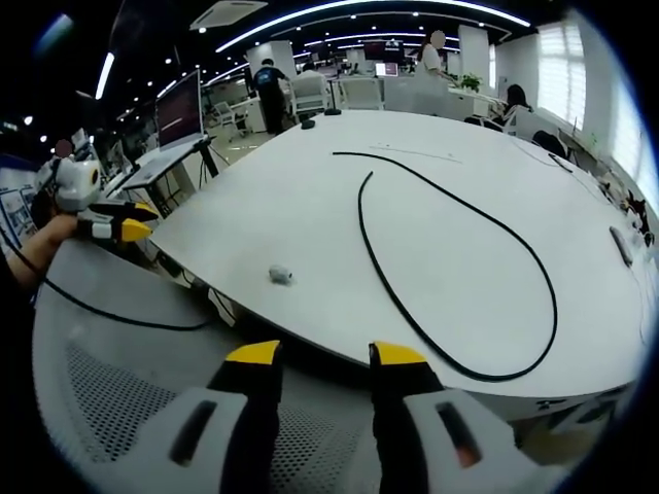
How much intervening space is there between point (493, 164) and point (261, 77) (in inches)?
151.61

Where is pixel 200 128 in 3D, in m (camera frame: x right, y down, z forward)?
(-0.403, -0.380, 0.514)

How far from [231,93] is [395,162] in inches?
244.65

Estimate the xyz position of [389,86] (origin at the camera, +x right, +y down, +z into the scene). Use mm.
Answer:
(394, -1060, 1085)

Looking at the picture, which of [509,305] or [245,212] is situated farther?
[245,212]

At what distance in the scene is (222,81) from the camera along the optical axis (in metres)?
4.14

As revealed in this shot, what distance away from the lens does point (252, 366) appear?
79mm

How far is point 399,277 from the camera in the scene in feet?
0.93

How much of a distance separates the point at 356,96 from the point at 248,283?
93.02 inches

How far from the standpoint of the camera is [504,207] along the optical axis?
351 mm

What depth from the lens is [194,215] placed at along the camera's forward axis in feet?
1.61

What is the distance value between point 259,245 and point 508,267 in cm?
42.1

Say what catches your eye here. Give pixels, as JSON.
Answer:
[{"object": "cable", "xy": [377, 268]}]

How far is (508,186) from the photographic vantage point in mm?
399

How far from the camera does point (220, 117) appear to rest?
3.89 metres

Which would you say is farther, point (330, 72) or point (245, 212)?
point (330, 72)

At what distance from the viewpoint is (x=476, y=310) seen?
227mm

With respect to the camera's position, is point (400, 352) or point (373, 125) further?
point (373, 125)
